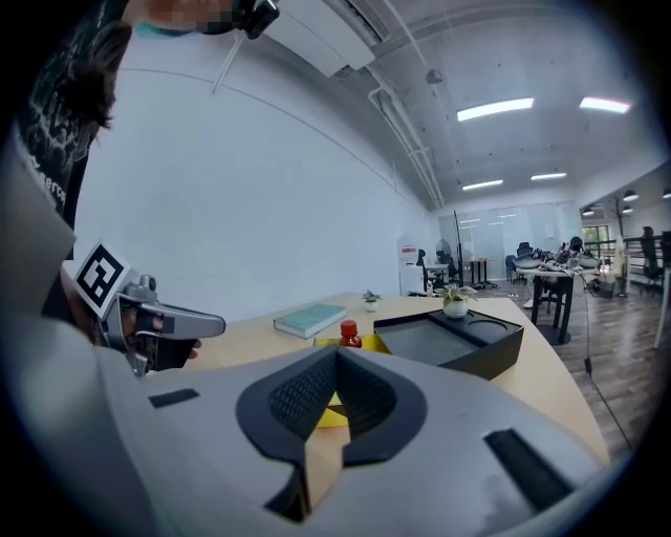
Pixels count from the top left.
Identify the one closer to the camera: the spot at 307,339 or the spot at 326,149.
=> The spot at 307,339.
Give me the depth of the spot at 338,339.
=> 0.36 metres.
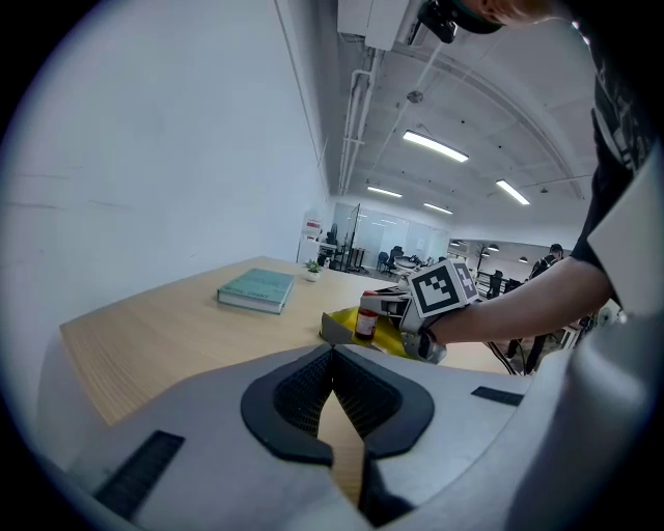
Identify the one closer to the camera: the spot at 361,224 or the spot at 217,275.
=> The spot at 217,275.
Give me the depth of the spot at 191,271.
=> 0.48 metres.
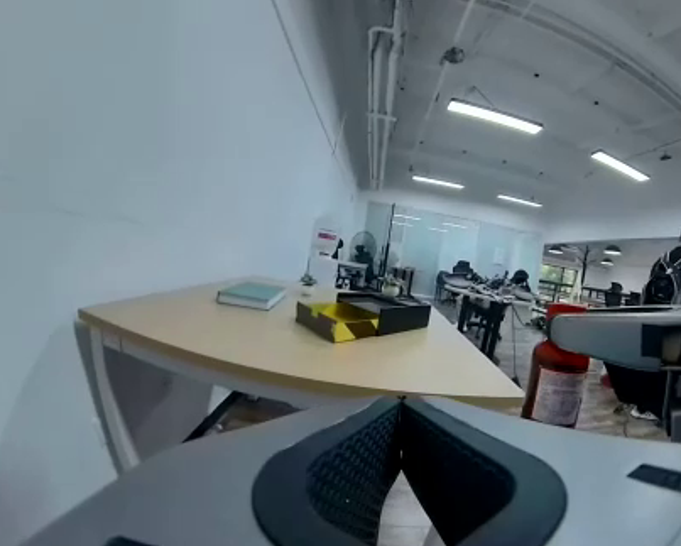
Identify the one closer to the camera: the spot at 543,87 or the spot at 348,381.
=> The spot at 348,381.
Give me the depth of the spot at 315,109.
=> 2.13 metres.
